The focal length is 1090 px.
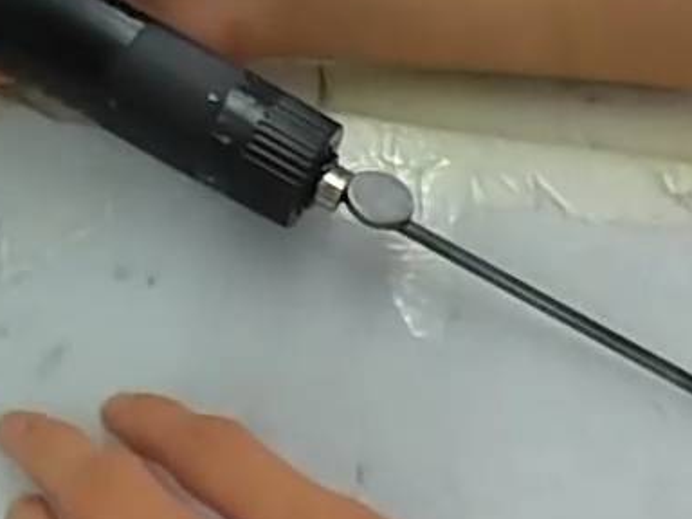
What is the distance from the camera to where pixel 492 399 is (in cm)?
29.5

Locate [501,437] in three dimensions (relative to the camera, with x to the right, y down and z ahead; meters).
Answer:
(0.040, 0.046, 0.291)

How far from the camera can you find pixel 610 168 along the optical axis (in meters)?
0.34

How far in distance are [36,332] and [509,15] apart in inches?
6.85

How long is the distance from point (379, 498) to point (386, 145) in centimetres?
10.9

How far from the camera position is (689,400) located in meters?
0.30

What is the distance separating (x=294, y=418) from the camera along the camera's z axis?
29.0cm

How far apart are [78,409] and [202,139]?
0.08 metres

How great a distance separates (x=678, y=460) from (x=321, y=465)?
3.66 inches

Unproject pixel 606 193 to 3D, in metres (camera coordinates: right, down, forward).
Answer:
(0.079, -0.020, 0.331)

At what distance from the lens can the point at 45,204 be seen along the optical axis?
31.7 cm

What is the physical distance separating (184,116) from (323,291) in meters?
0.06

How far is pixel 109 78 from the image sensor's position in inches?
11.74

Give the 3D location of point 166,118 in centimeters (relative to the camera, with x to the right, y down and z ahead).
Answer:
(-5.0, -3.9, 30.0)

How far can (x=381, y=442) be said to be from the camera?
0.29 metres

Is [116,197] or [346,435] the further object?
[116,197]

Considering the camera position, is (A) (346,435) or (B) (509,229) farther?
(B) (509,229)

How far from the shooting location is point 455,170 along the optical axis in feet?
1.08

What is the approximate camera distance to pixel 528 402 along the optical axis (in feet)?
0.97

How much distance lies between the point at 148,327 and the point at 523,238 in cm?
11.0
